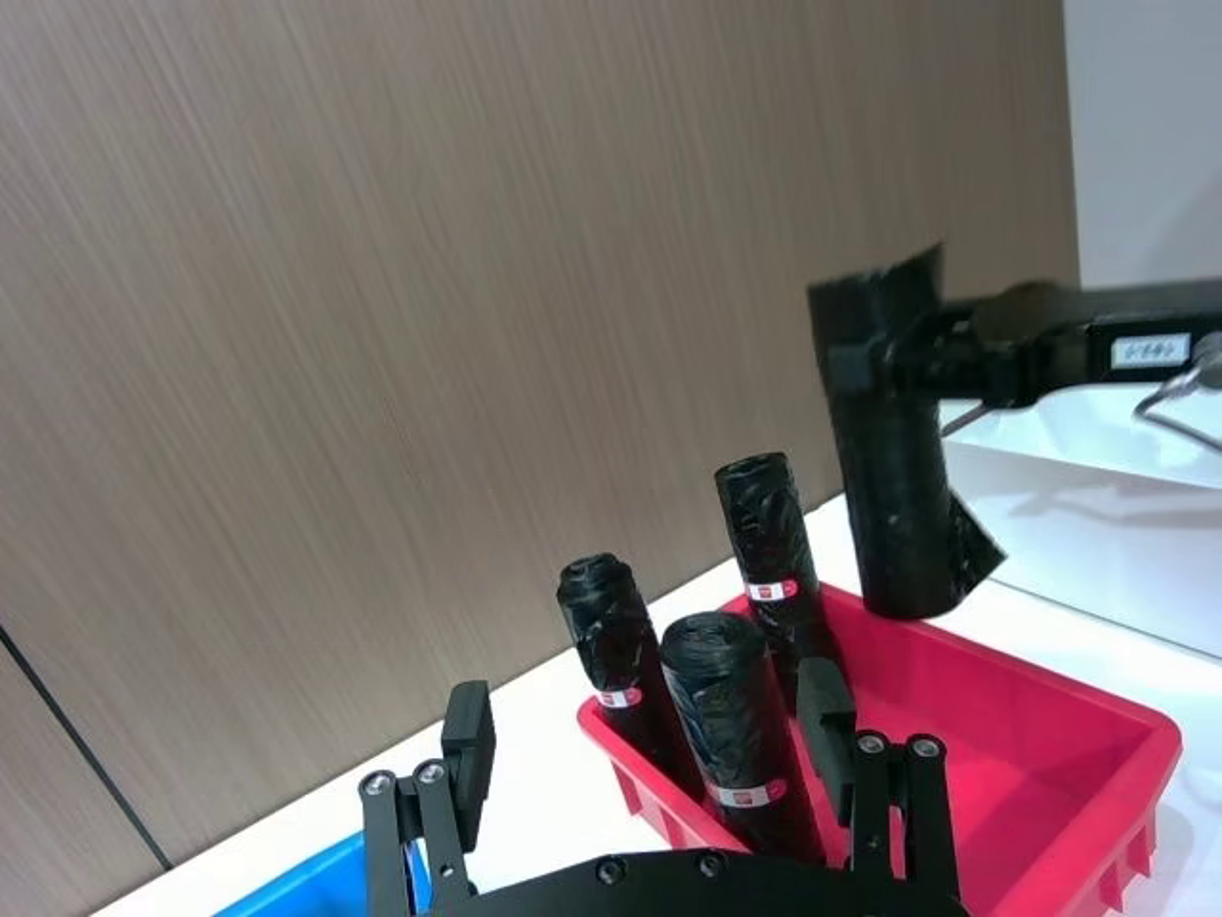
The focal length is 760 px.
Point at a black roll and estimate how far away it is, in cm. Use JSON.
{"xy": [760, 507], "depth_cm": 42.5}
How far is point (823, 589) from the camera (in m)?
0.468
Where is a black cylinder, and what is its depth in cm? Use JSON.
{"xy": [715, 654], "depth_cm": 29.0}
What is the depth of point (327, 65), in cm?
46.7
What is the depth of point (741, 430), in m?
0.663
